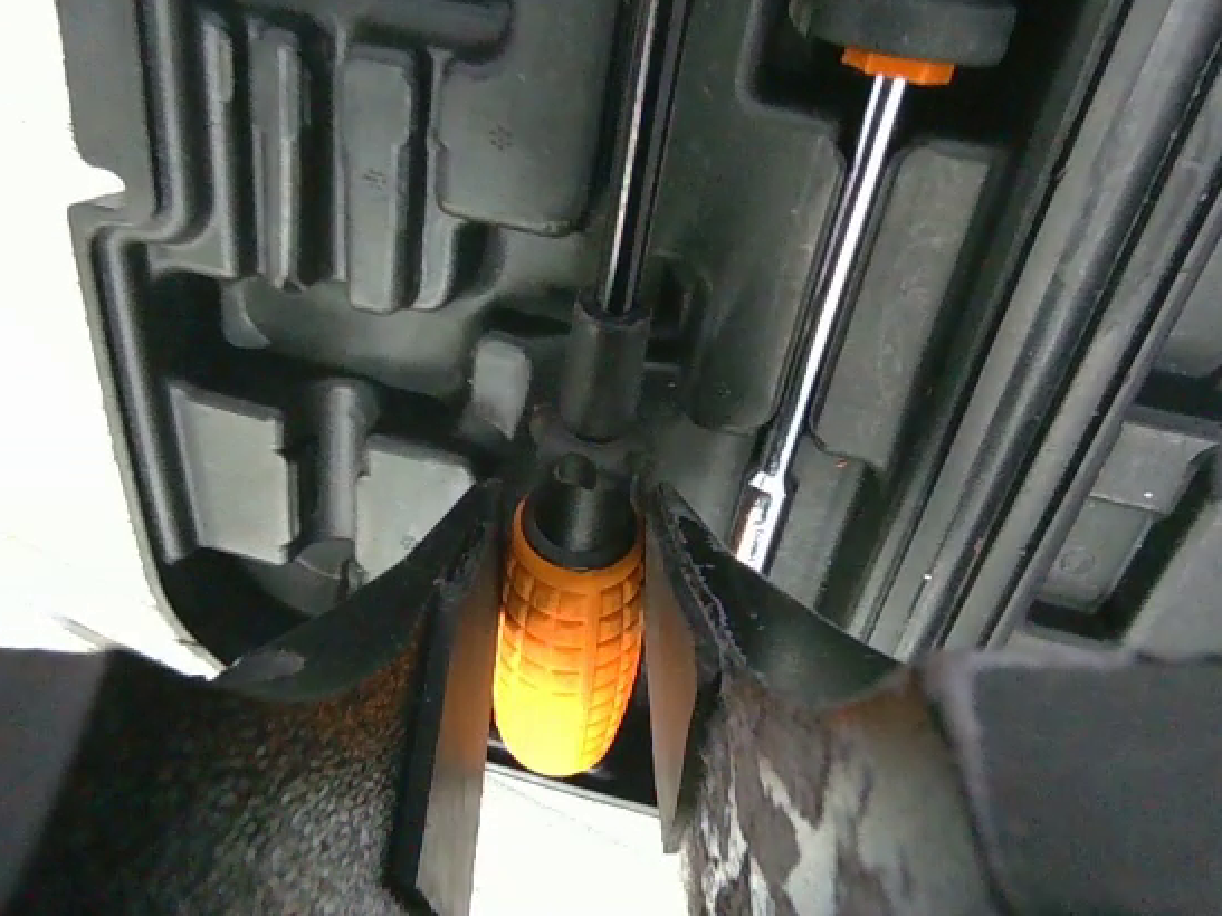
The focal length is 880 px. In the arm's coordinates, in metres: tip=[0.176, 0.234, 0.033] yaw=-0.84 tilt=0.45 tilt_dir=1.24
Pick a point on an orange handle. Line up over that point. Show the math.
Orange handle: at (573, 626)
Where the gripper would land: (573, 499)
Error right in the image ≈ 0.006 m
Error up in the image ≈ -0.007 m
Image right, in the arm's axes = (cos(yaw), sin(yaw)) = (cos(-0.84), sin(-0.84)) = (0.667, -0.745)
Image up, in the arm's axes = (-sin(yaw), cos(yaw)) = (0.745, 0.667)
Move = error right × image right + error up × image up = 0.006 × (0.667, -0.745) + (-0.007) × (0.745, 0.667) = (-0.001, -0.009) m
New position = tip + move = (0.176, 0.234) + (-0.001, -0.009) = (0.175, 0.225) m
Distance to move = √((-0.001)² + (-0.009)²) = 0.009 m
Lined up before the move (within 0.02 m)? 0.009 < 0.02, so yes
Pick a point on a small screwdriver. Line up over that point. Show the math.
Small screwdriver: at (914, 5)
Where the gripper would land: (573, 499)
Error right in the image ≈ 0.043 m
Error up in the image ≈ 0.078 m
Image right, in the arm's axes = (cos(yaw), sin(yaw)) = (cos(-0.84), sin(-0.84)) = (0.667, -0.745)
Image up, in the arm's axes = (-sin(yaw), cos(yaw)) = (0.745, 0.667)
Move = error right × image right + error up × image up = 0.043 × (0.667, -0.745) + 0.078 × (0.745, 0.667) = (0.087, 0.020) m
New position = tip + move = (0.176, 0.234) + (0.087, 0.020) = (0.263, 0.254) m
Distance to move = √(0.087² + 0.020²) = 0.089 m
Lined up before the move (within 0.02 m)? 0.089 ≥ 0.02, so no
